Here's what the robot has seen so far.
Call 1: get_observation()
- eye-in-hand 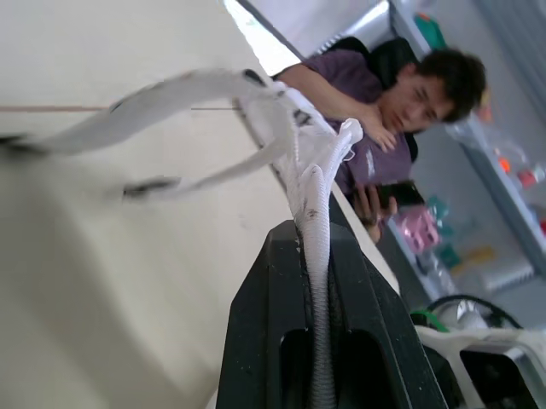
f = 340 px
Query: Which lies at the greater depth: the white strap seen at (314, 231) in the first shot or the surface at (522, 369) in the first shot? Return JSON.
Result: {"answer": "surface at (522, 369) in the first shot"}
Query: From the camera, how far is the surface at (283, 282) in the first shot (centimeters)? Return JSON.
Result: {"answer_cm": 6.5}
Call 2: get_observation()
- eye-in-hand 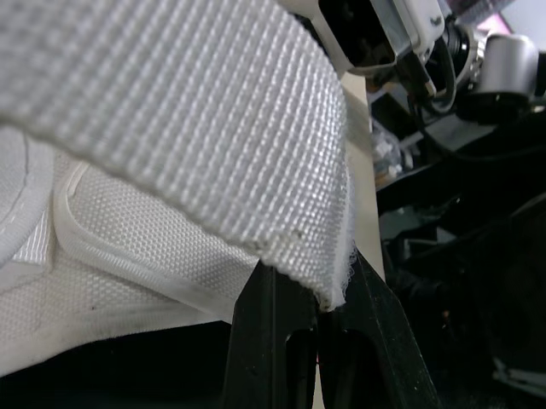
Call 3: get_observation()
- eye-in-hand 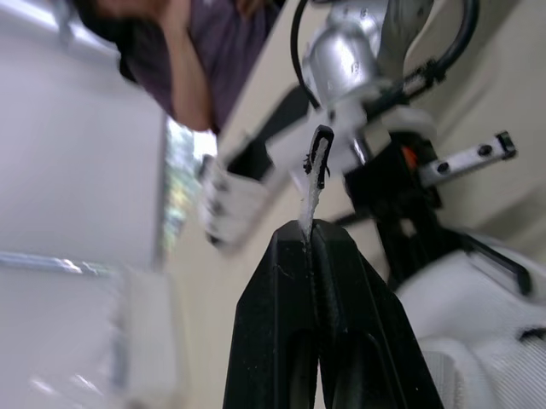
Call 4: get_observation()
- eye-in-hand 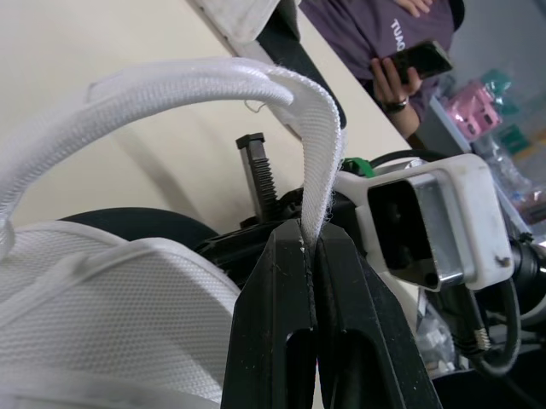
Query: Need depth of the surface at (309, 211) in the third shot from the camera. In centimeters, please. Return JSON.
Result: {"answer_cm": 8.6}
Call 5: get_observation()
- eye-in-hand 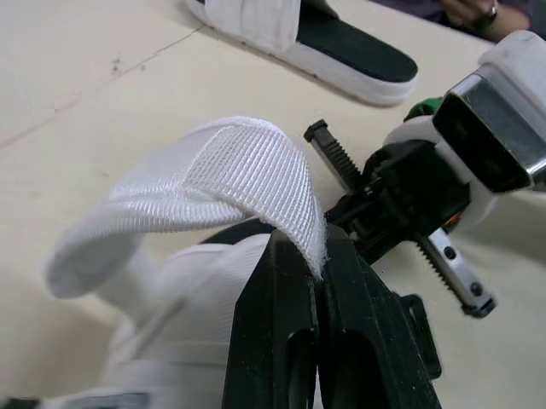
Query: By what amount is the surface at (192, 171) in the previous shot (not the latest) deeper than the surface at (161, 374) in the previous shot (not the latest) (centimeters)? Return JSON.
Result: {"answer_cm": 11.9}
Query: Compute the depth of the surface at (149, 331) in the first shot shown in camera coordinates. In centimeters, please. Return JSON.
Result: {"answer_cm": 14.6}
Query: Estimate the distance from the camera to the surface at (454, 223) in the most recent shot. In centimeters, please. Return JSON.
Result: {"answer_cm": 16.3}
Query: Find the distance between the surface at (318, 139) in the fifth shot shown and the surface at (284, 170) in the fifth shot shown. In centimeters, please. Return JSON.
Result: {"answer_cm": 12.2}
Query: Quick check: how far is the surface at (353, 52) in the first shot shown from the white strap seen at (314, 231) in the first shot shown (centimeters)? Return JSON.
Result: {"answer_cm": 111.6}
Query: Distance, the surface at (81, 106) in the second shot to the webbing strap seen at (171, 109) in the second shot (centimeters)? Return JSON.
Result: {"answer_cm": 1.4}
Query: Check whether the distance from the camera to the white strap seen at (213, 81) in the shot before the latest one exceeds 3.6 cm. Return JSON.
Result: {"answer": true}
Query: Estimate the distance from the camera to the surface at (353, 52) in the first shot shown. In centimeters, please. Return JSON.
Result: {"answer_cm": 104.8}
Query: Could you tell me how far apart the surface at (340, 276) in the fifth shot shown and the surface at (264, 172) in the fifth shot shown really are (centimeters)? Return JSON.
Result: {"answer_cm": 2.7}
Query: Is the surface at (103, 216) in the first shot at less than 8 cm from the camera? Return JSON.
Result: {"answer": false}
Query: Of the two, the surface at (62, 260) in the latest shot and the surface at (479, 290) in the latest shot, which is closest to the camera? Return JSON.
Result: {"answer": "surface at (62, 260) in the latest shot"}
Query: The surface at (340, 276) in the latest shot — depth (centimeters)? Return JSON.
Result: {"answer_cm": 6.7}
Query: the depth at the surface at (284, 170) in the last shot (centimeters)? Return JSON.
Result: {"answer_cm": 7.5}
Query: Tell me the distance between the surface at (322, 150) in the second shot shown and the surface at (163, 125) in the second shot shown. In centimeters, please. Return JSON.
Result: {"answer_cm": 2.9}
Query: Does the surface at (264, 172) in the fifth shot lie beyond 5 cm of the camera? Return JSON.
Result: {"answer": true}
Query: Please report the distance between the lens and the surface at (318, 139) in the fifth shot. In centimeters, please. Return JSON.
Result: {"answer_cm": 19.1}
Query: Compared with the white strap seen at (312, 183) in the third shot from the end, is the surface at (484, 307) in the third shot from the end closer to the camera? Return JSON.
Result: {"answer": false}
